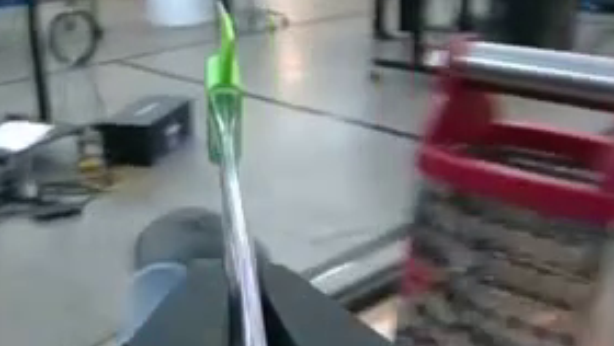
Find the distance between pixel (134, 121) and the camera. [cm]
About 307.4cm.
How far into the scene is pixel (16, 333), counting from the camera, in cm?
About 201.3cm.
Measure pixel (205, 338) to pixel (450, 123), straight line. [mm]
About 325mm.
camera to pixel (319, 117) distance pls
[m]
About 3.518m.
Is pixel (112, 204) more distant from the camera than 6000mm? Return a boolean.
False
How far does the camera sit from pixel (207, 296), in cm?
About 9.1cm.
